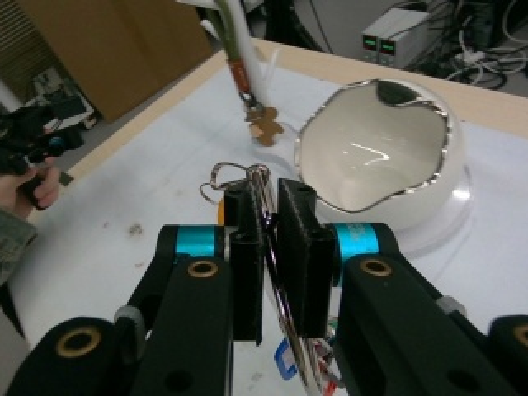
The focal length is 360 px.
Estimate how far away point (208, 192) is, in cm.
45.2
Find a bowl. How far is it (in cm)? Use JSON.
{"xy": [381, 142], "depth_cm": 34.9}
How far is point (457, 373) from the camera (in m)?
0.05
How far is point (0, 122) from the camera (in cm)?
40.6
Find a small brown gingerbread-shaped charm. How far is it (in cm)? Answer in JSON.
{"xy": [264, 127], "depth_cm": 42.3}
